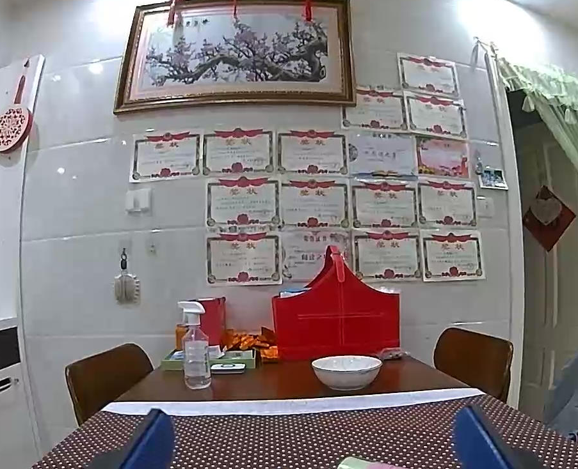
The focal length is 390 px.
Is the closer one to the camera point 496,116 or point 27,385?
point 27,385

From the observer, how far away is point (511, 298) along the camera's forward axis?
150.4 cm

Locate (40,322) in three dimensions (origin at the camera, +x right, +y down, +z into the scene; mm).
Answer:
(-1056, 318, 1393)

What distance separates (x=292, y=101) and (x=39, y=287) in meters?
1.29

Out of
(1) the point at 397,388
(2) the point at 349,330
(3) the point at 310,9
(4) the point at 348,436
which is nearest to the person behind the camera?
(4) the point at 348,436

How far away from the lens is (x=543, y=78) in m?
1.64

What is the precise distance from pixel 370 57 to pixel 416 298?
106.1cm

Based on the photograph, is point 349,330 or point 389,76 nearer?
point 349,330

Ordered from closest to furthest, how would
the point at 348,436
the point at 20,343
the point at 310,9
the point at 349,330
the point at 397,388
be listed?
the point at 348,436 → the point at 397,388 → the point at 349,330 → the point at 20,343 → the point at 310,9

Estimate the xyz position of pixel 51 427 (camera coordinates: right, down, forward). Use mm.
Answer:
(-1058, 780, 1334)

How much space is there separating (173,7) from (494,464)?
1.96 metres

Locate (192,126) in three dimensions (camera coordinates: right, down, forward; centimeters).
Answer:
(-38.4, -44.3, 152.0)

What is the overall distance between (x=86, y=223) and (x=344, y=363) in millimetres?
1148

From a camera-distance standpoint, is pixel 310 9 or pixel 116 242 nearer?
pixel 116 242

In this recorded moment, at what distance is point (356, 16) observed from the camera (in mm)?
1628

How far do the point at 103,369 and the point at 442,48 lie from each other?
1.89 meters

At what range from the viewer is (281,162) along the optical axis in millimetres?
1517

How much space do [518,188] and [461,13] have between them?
97.0 cm

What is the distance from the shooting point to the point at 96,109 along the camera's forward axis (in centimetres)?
151.5

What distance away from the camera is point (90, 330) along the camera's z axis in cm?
140.1

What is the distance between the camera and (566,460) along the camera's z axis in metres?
0.38

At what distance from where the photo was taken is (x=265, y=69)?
1552mm

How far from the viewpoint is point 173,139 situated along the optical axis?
1510 mm
